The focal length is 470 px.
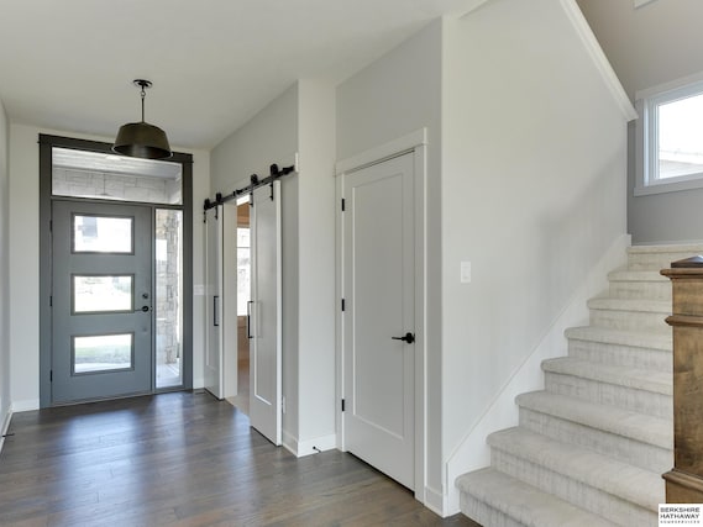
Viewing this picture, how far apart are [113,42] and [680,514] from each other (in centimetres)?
380

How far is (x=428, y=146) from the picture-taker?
9.14ft

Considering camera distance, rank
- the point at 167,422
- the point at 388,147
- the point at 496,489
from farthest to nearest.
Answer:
the point at 167,422 → the point at 388,147 → the point at 496,489

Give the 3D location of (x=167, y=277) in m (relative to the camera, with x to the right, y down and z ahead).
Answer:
(-2.17, 0.16, 5.48)

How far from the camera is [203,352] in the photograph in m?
5.63

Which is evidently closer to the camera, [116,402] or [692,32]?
[692,32]

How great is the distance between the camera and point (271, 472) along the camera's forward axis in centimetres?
324

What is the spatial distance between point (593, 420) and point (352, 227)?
6.47 feet

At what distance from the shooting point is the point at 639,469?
7.68ft

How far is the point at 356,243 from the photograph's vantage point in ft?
11.3

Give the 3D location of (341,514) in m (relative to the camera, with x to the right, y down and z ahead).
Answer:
(-0.06, 1.45, 2.68)

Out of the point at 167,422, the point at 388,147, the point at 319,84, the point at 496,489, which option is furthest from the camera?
the point at 167,422

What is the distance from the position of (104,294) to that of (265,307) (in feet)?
7.45

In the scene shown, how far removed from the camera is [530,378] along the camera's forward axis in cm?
314

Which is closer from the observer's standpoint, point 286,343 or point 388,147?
point 388,147

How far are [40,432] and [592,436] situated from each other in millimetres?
4343

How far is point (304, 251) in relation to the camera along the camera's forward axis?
3.55m

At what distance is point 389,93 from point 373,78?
0.25m

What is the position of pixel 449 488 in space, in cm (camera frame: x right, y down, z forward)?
(56, 129, 266)

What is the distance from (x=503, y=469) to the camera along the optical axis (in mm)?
2792

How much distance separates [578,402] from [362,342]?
1.44 metres

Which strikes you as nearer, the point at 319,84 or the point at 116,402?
the point at 319,84

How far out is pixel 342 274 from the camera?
141 inches
